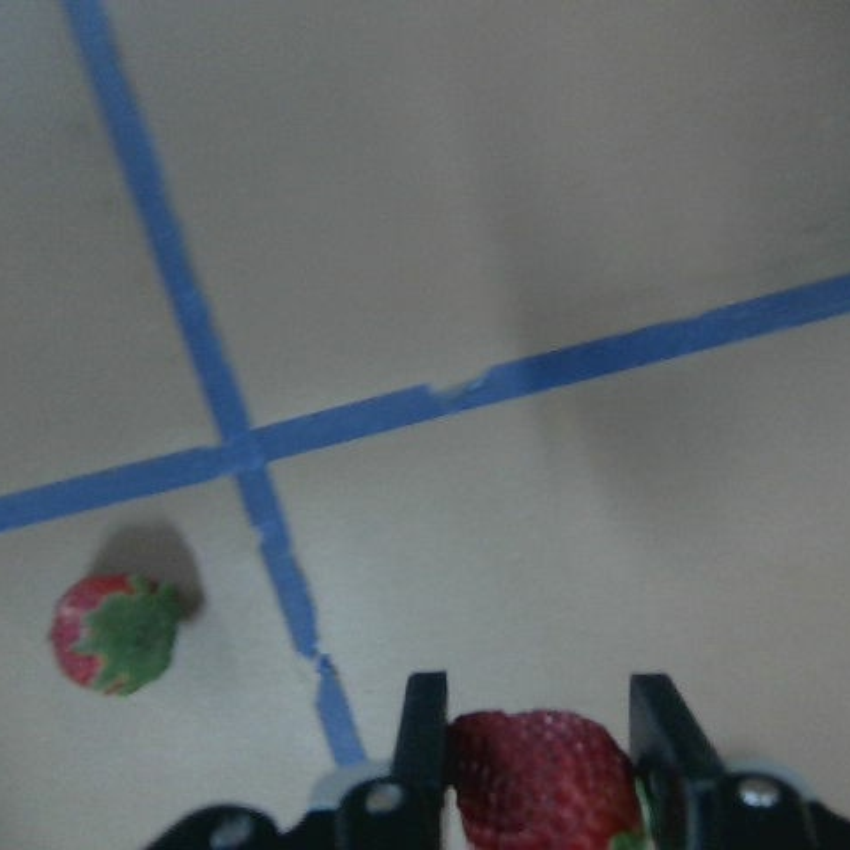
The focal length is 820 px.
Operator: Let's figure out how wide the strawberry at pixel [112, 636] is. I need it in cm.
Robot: I'd put it at 3.0 cm.
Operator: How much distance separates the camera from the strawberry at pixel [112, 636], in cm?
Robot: Roughly 20.6 cm.
